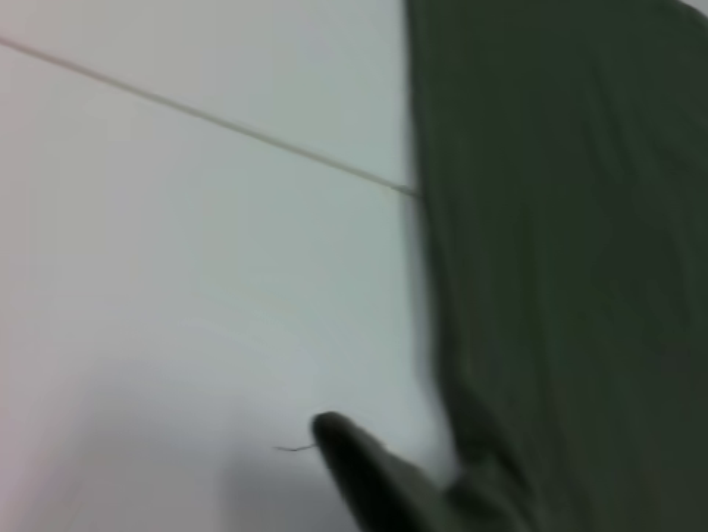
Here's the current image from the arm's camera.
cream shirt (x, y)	not in the image
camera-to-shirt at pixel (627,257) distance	16.6 inches
